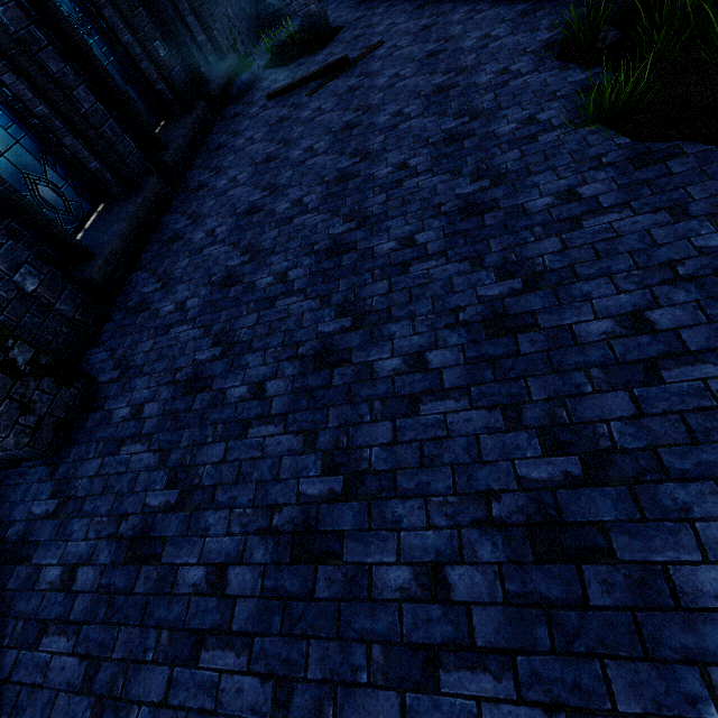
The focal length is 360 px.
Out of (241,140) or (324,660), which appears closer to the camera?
(324,660)

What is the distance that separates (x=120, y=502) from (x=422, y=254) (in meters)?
3.60

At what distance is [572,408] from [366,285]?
6.94ft

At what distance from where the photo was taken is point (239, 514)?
2705mm

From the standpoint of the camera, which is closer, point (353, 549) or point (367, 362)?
point (353, 549)

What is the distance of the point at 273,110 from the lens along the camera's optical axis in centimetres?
761

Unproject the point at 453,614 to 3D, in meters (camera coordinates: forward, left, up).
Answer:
(1.92, -0.51, -1.37)

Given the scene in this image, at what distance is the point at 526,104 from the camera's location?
431 cm

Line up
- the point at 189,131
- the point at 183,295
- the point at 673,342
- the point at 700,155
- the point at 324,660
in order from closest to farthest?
the point at 324,660
the point at 673,342
the point at 700,155
the point at 183,295
the point at 189,131

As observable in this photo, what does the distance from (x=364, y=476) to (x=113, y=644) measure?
6.89 feet

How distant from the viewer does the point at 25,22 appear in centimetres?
480

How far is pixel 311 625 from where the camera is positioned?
2.13m

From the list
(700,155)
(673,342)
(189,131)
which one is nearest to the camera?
(673,342)

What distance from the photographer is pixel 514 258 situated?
122 inches

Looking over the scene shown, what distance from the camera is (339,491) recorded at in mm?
2521

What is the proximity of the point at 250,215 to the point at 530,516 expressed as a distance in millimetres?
5147

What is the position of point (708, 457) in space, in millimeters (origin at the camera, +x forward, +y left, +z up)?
(1899, -1849, -519)

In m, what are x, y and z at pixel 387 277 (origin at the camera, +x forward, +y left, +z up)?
(3.54, -0.28, 0.80)

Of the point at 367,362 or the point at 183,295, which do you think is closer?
the point at 367,362

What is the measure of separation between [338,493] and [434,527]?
0.70 metres

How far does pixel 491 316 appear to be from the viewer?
2857 mm

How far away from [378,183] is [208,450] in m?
3.68

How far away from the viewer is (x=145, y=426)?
3619 mm
